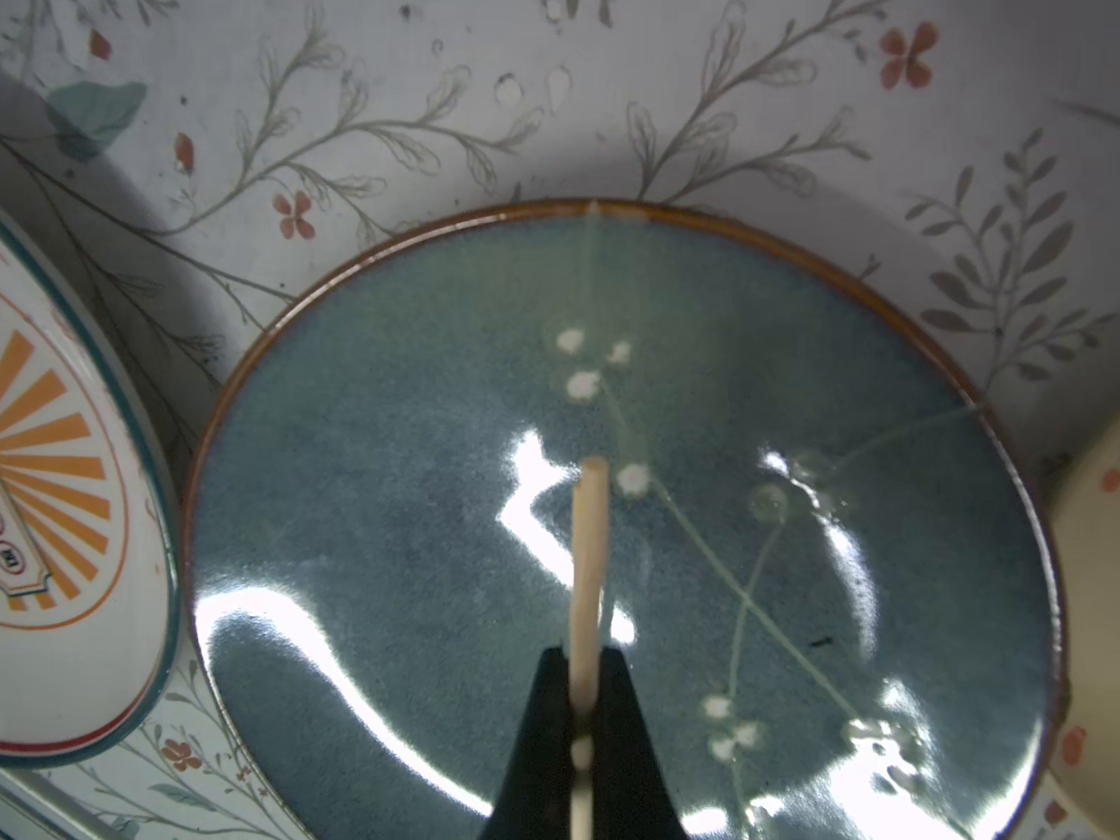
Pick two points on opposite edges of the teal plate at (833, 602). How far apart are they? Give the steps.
True span ≈ 19.3 cm
Edge pixels: (187, 521), (1039, 518)
Apparent span = √((1039 − 187)² + (521 − 518)²) = 852 px
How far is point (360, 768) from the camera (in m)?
0.150
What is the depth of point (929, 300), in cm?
11.0
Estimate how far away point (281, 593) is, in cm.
13.3
